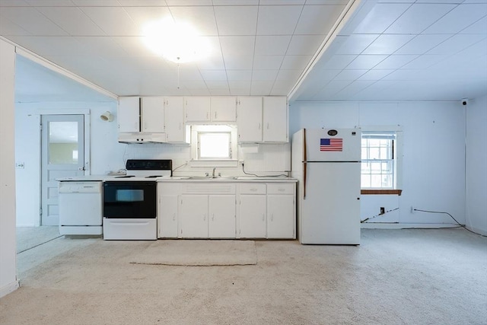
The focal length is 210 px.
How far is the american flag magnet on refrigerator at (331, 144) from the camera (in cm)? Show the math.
Opposite edges: (319, 144), (343, 144)
Actual size ≈ 35.5 cm
Apparent size = 343 − 319 = 24 px
Depth = focal length × actual size / apparent size = 210 × 35.5 / 24 = 310.6 cm
